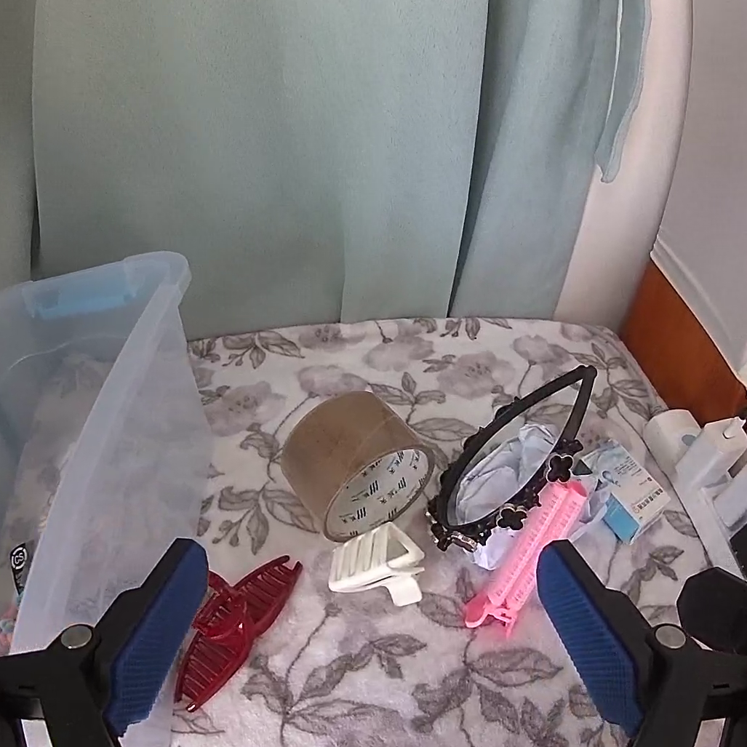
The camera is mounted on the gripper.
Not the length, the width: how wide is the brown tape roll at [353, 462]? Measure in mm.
78 millimetres

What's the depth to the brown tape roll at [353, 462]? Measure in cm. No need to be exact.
25 centimetres

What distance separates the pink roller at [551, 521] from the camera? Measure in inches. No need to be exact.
9 inches

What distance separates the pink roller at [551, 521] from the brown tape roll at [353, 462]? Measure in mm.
112 millimetres

